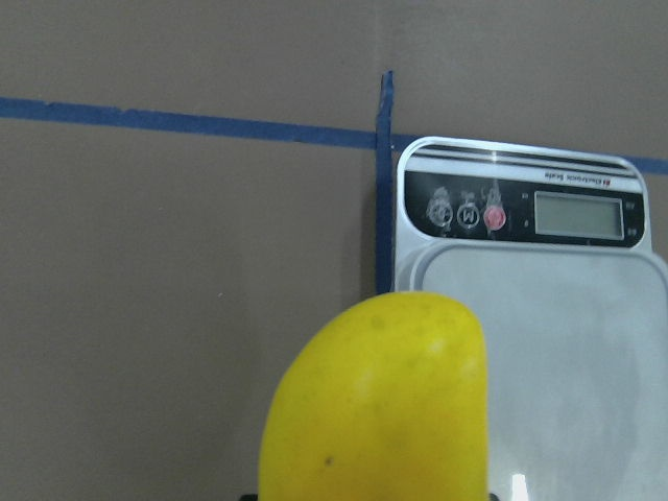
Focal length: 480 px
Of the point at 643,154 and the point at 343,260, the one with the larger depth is the point at 643,154.
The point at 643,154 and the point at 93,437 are 34.5 cm apart.
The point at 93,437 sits 22.1 cm from the camera.
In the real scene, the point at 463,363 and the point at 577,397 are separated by 14.7 cm, point to point.
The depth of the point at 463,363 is 14.6 cm.
